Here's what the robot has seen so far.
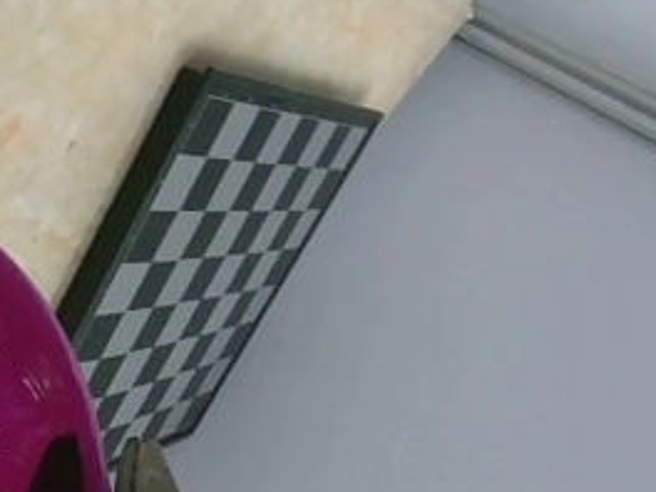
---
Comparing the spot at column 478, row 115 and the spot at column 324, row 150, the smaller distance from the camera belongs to the spot at column 324, row 150.
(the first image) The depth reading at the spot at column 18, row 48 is 0.451 m.
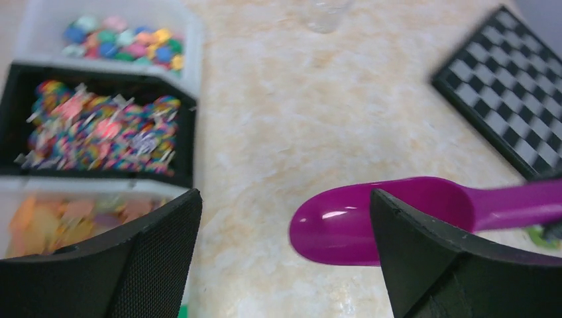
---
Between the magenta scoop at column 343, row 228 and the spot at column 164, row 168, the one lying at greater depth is the spot at column 164, row 168.
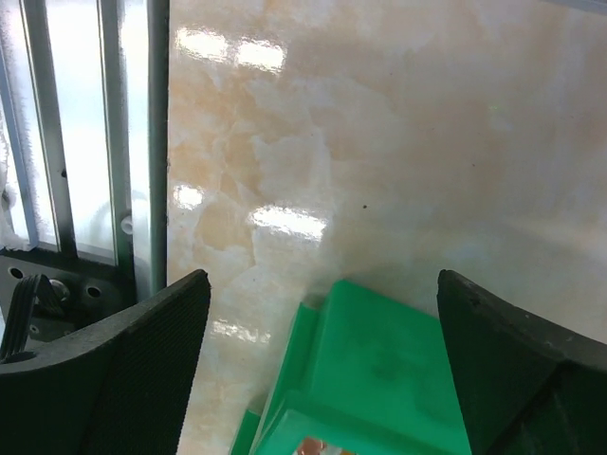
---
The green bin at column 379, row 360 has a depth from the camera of 0.148 m.
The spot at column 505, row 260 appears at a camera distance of 0.165 m.
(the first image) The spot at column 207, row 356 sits 0.836 m from the camera.
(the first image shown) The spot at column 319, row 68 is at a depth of 0.765 m.
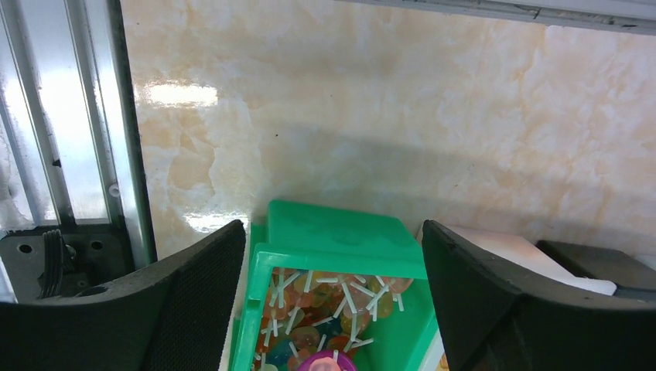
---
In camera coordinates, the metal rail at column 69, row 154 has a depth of 0.203 m.
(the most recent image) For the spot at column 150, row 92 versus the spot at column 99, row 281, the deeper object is the spot at column 99, row 281.
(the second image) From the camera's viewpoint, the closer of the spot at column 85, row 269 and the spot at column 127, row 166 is the spot at column 85, row 269.
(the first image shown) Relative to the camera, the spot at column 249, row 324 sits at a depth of 0.888 m.
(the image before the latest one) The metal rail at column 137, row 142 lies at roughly 0.172 m from the camera.
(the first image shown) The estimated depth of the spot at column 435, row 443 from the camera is 0.918 m.
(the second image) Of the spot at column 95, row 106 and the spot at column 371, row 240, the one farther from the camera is the spot at column 95, row 106.
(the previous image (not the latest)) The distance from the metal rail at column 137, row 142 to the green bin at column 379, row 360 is 0.130 m.
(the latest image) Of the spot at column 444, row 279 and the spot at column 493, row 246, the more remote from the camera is the spot at column 493, row 246.
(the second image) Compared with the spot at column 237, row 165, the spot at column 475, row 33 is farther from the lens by 0.181 m.
